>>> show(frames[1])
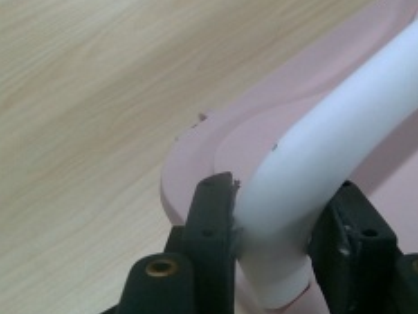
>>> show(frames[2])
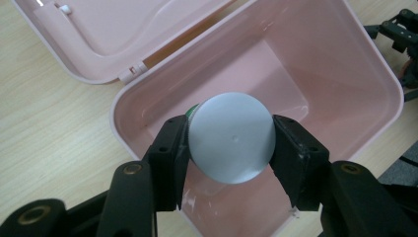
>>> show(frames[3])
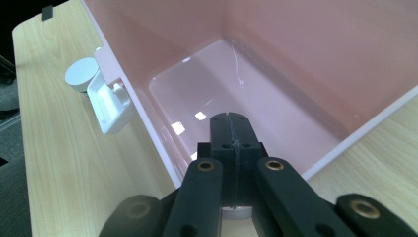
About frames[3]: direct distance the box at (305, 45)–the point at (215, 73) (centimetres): 10.6
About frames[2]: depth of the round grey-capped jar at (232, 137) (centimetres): 9.3
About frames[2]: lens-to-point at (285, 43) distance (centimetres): 27.5
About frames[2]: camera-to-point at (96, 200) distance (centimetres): 6.4
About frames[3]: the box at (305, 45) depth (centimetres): 21.1
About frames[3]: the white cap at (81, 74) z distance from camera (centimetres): 23.3
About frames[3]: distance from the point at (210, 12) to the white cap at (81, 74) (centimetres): 16.5
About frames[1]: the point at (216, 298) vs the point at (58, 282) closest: point at (216, 298)
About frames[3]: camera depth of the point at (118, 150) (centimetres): 24.1
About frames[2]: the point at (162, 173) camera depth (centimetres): 7.3
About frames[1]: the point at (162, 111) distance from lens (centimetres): 33.9
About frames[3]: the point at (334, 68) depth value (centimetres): 19.7
